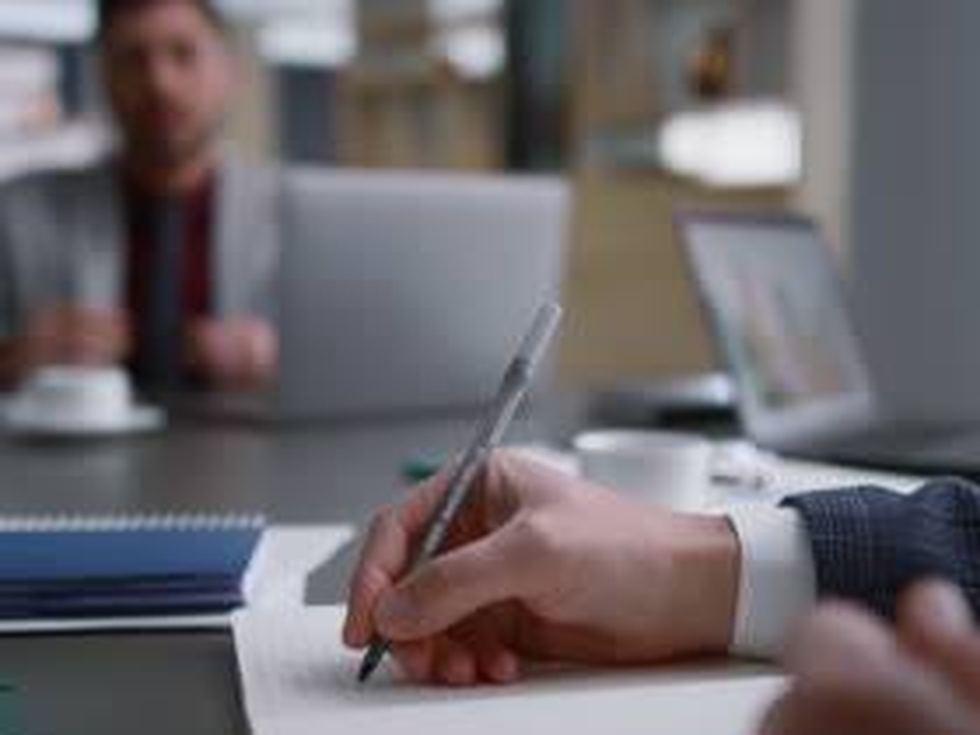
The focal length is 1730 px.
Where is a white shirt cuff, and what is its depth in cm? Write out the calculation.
Pixel: (771, 579)
Edge pixels: (764, 656), (775, 509)
Size in the image = √((775 − 764)² + (656 − 509)²) = 147 px
Real size ≈ 5.5 cm
Distance from the camera = focal length × real size ÷ size in the image = 1730 × 5.5 ÷ 147 = 64.7 cm
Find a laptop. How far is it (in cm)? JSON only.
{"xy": [827, 358], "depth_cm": 119.5}
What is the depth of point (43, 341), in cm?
148.7
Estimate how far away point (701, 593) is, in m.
0.632
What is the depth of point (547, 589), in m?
0.615
